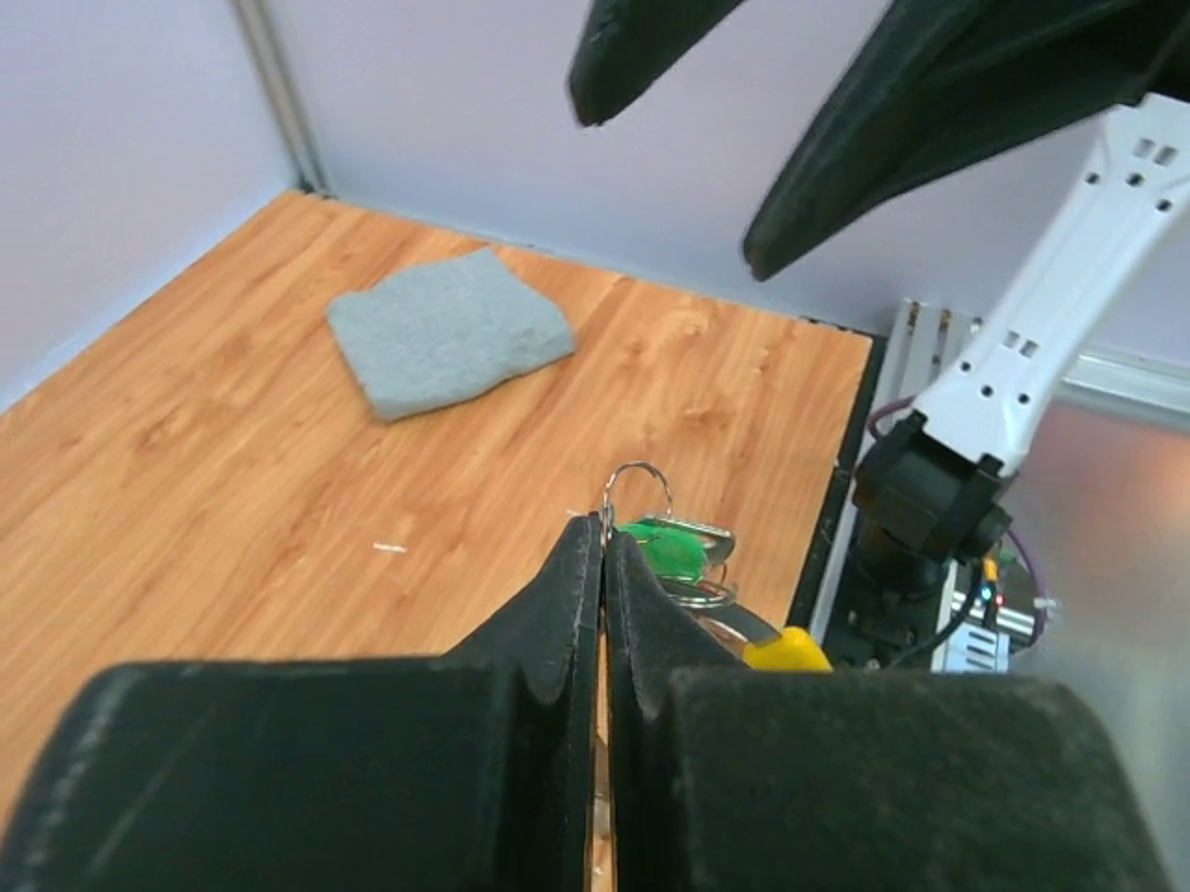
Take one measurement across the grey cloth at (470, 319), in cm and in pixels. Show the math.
True size ≈ 19.2 cm
Edge pixels: (349, 370), (538, 291)
Apparent size = √((538 − 349)² + (370 − 291)²) = 205 px
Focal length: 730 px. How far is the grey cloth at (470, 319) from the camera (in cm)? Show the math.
Distance = focal length × true size / apparent size = 730 × 19.2 / 205 = 68.4 cm
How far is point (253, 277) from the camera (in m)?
0.768
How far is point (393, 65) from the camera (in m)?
0.757
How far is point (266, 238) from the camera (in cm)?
81.3
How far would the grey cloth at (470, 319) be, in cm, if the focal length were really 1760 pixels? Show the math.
Distance = focal length × true size / apparent size = 1760 × 19.2 / 205 = 164.8 cm
